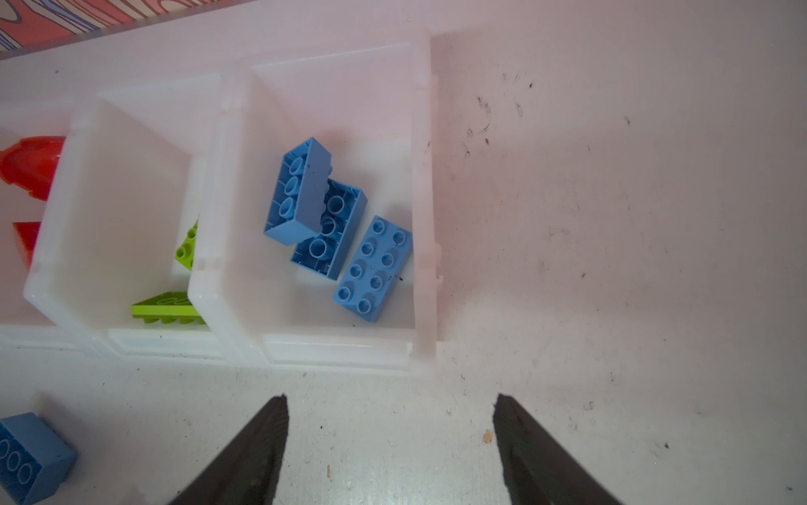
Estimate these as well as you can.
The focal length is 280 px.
Determine if the end effector, advanced 0.2 m along its pointing direction, would still be short of the blue container seen at (419, 219). (Y/N) N
how far up or down should you move the gripper, in its own frame, to line up on the blue container seen at (419, 219) in m? Digits only. Positive means up. +0.04
Which way to the blue container seen at (419, 219) from the tool tip, left or right? right
